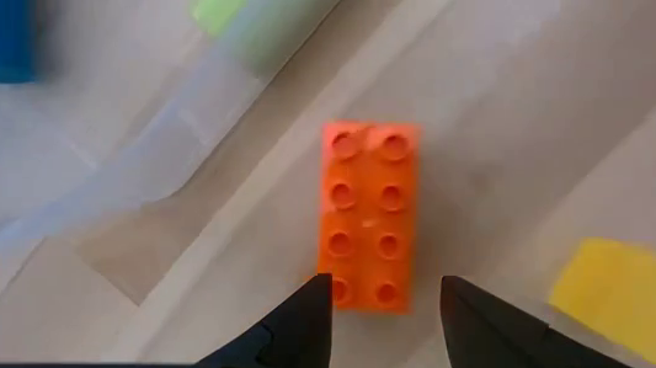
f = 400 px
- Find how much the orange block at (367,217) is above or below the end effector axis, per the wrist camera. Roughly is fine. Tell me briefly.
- Just 13 millimetres up.
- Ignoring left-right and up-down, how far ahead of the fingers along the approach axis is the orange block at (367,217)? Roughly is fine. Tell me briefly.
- Approximately 28 millimetres.
